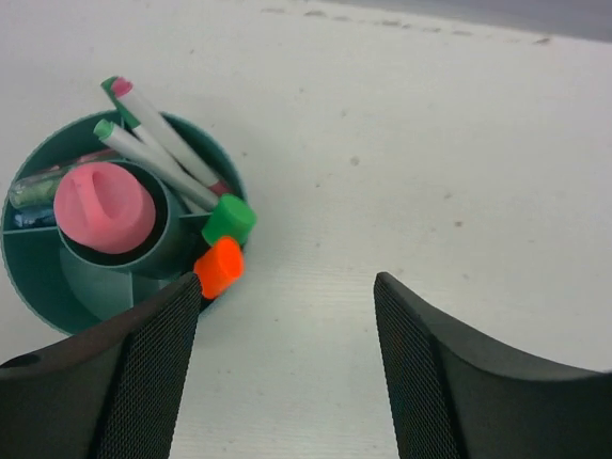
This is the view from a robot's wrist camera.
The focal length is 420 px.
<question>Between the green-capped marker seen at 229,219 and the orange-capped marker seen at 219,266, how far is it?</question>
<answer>2.8 centimeters</answer>
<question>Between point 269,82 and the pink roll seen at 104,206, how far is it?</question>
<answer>23.7 centimeters</answer>
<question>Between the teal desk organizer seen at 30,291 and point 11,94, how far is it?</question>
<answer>21.0 centimeters</answer>
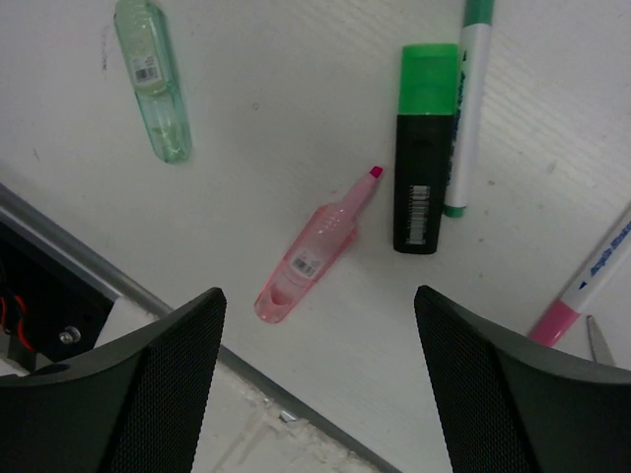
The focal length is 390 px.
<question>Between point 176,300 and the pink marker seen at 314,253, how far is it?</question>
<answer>10.7 centimeters</answer>
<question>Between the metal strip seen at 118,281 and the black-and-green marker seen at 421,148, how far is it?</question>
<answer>21.8 centimeters</answer>
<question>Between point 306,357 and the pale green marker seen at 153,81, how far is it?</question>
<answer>19.0 centimeters</answer>
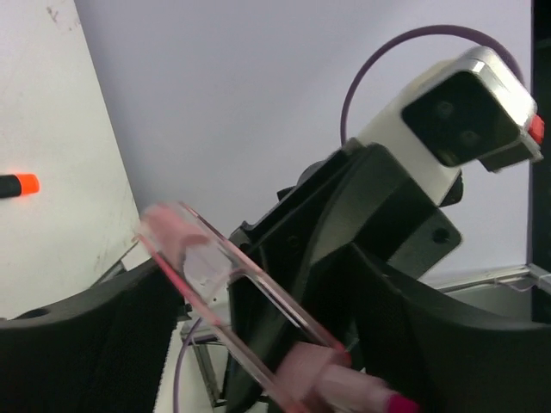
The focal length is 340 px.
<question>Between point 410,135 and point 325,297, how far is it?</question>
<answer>9.1 centimeters</answer>
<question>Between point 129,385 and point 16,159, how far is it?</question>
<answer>45.9 centimeters</answer>
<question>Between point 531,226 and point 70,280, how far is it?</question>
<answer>100.3 centimeters</answer>
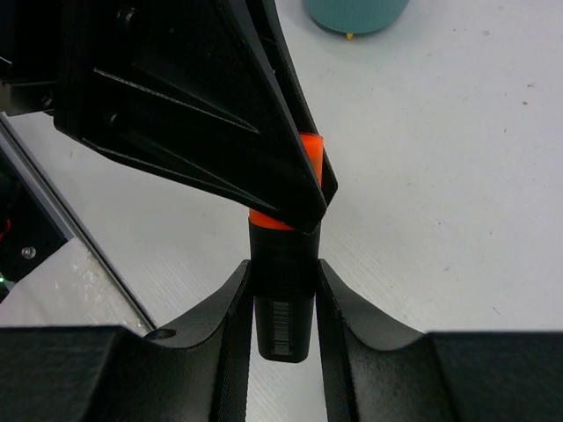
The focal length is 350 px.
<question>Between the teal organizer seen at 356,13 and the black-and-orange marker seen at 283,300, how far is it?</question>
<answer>38.3 centimeters</answer>
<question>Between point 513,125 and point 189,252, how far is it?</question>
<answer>40.8 centimeters</answer>
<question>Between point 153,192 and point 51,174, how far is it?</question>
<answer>13.1 centimeters</answer>
